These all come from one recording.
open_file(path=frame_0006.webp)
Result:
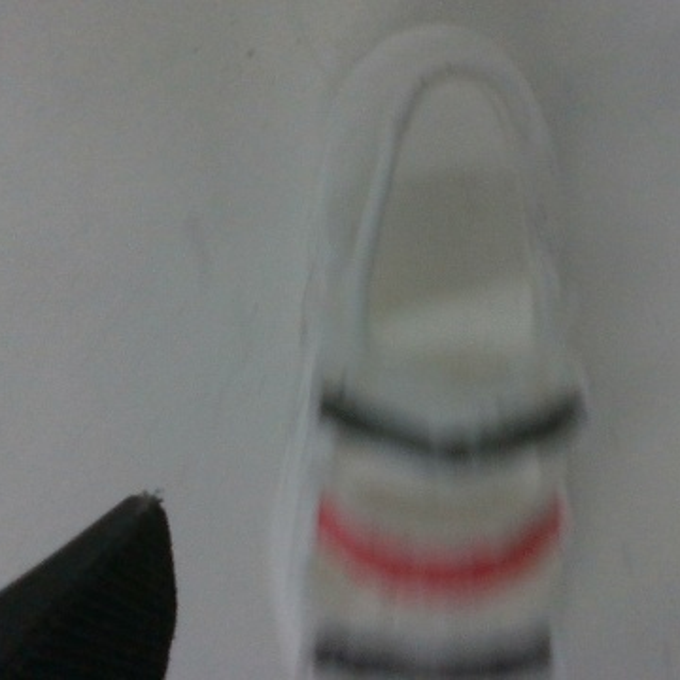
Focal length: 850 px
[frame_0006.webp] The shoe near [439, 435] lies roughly 42 mm from the fingertips.
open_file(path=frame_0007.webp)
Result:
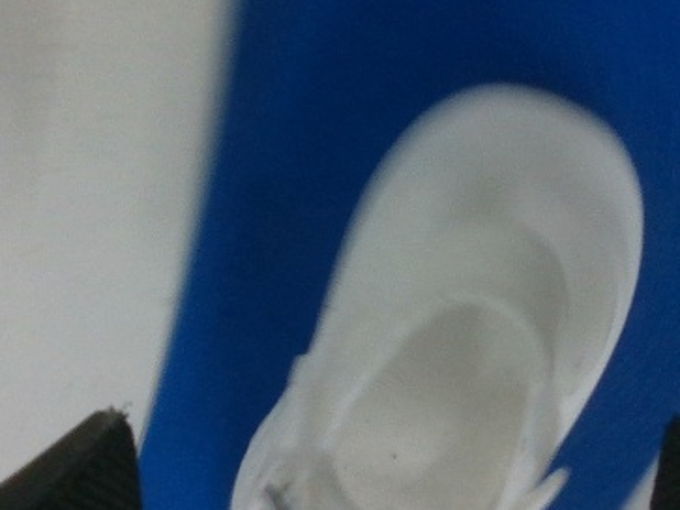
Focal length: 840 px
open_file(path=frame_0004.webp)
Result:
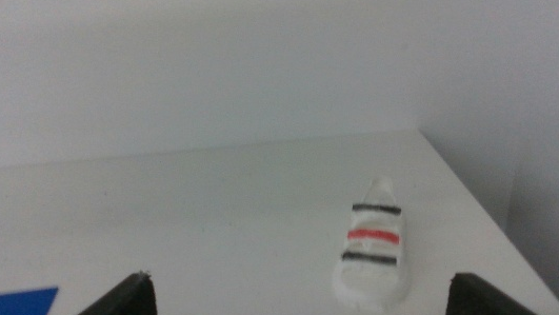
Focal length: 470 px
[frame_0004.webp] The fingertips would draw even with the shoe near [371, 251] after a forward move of 229 mm.
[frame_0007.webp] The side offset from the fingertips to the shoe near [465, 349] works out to 18 mm to the right.
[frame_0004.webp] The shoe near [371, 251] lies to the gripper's right.
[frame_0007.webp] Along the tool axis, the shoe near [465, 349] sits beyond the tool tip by 48 mm.
